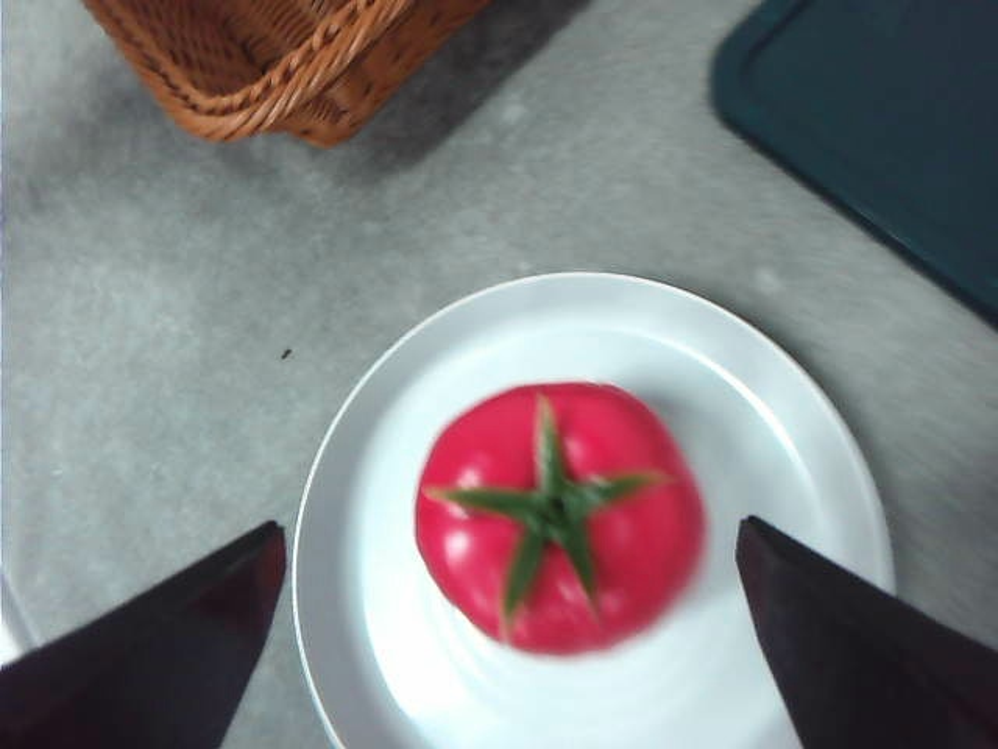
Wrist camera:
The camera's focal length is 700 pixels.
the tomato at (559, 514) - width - 0.073 m
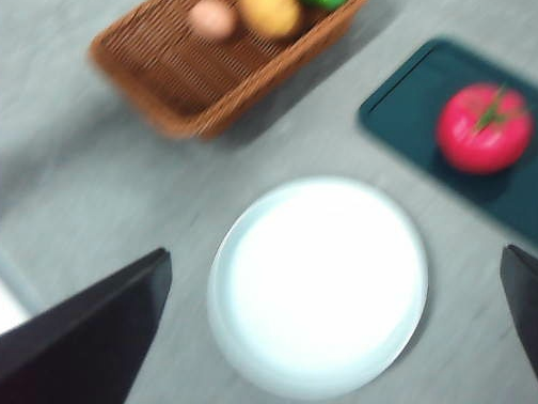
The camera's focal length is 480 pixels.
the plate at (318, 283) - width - 0.183 m
